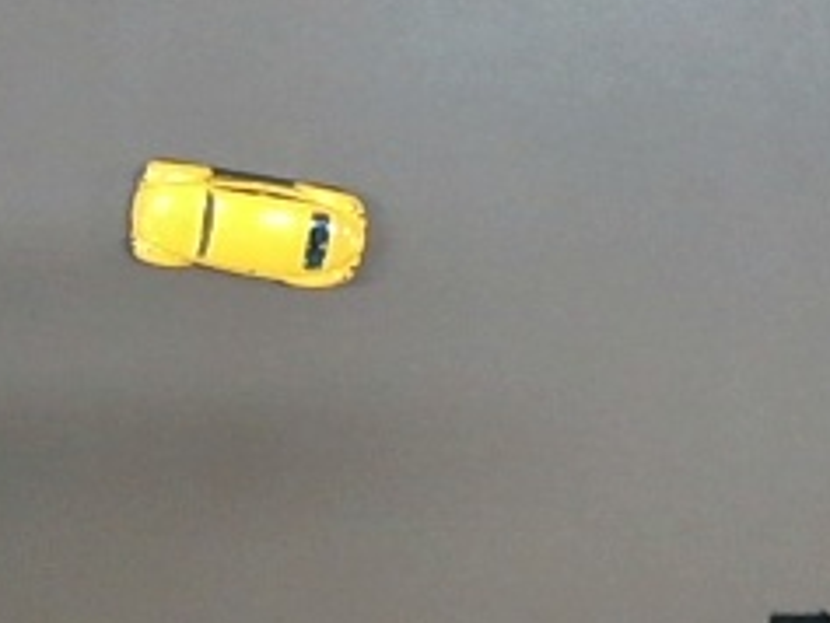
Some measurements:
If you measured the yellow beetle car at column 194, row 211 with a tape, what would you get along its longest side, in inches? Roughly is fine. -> 4 in.
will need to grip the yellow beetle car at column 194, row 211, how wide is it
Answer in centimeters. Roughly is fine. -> 4 cm.
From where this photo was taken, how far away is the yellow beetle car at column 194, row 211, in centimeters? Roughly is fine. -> 60 cm.
